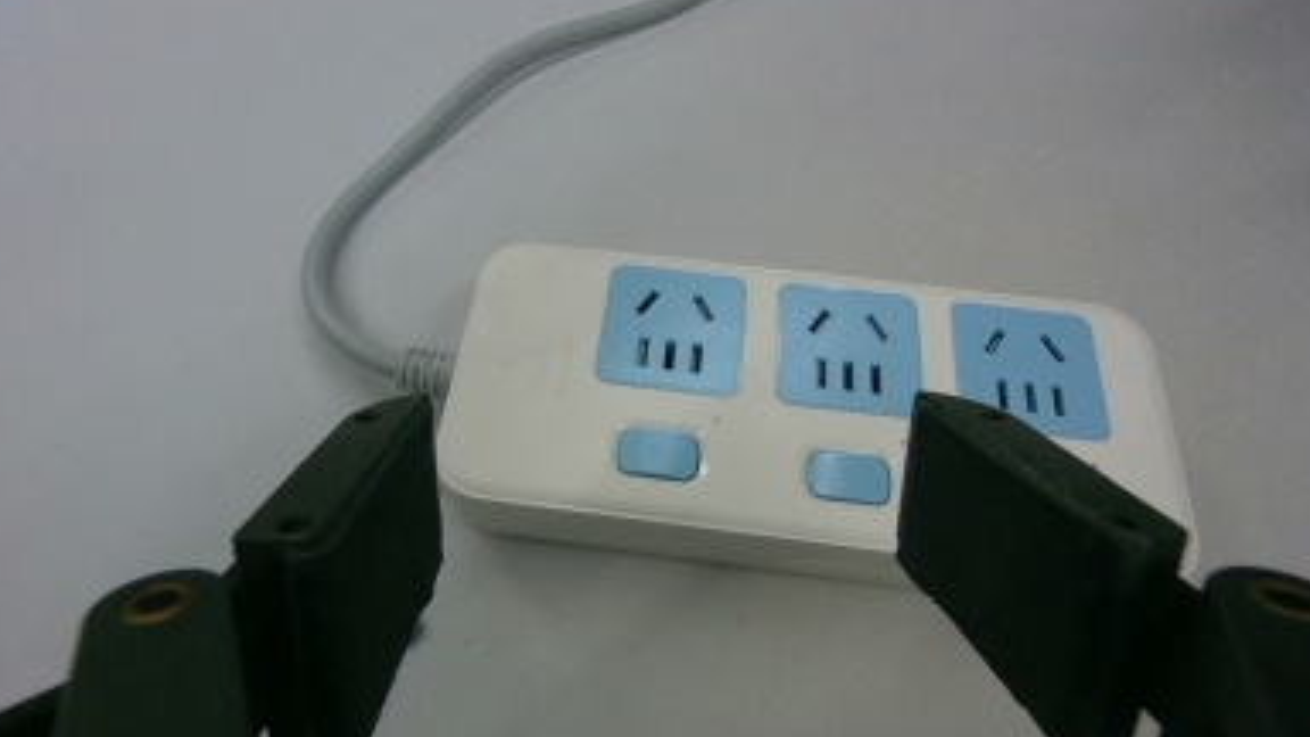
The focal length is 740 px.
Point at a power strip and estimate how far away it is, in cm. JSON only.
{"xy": [677, 414], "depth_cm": 17.1}
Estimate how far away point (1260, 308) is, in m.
0.215
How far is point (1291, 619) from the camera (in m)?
0.062
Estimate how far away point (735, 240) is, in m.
0.228
